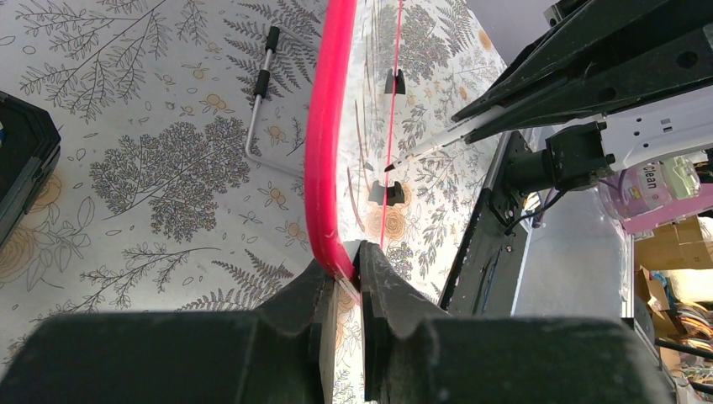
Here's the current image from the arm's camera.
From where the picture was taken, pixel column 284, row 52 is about 36.9 centimetres away.
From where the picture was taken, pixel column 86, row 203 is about 23.7 centimetres away.
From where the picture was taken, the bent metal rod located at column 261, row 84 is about 33.8 centimetres away.
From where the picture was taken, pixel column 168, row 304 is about 25.4 centimetres away.
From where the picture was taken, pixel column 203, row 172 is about 29.1 centimetres away.
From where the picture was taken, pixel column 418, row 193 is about 45.3 centimetres away.
